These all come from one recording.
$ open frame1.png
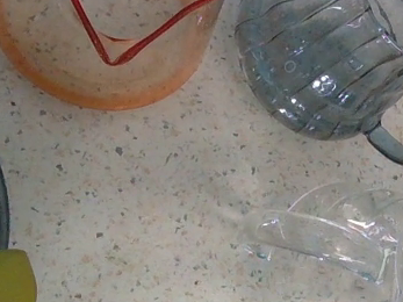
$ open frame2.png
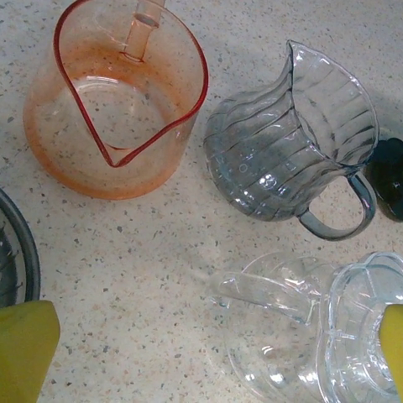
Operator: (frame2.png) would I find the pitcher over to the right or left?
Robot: right
